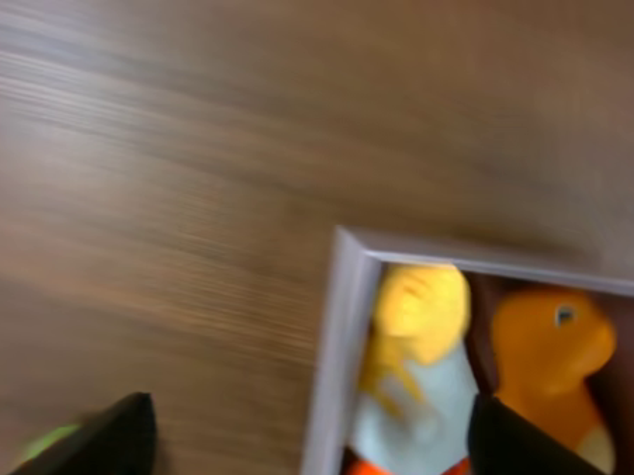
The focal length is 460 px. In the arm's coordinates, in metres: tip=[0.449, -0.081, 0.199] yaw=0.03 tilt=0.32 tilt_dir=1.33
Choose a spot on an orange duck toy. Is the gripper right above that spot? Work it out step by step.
Orange duck toy: pixel (553, 329)
Going straight down, the gripper lands at: (284, 261)
Offset right in the image ≈ 0.152 m
Offset up in the image ≈ -0.032 m
Image right, in the arm's axes = (cos(yaw), sin(yaw)) = (cos(0.03), sin(0.03)) = (1.000, 0.030)
Image up, in the arm's axes = (-sin(yaw), cos(yaw)) = (-0.030, 1.000)
Move = offset right × image right + offset up × image up = 0.152 × (1.000, 0.030) + (-0.032) × (-0.030, 1.000) = (0.153, -0.027) m
Goal = tip + move = (0.449, -0.081) + (0.153, -0.027) = (0.602, -0.108) m
Length of the move = √(0.153² + (-0.027)²) = 0.155 m
Lined up (within 0.02 m)? 0.155 ≥ 0.02, so no
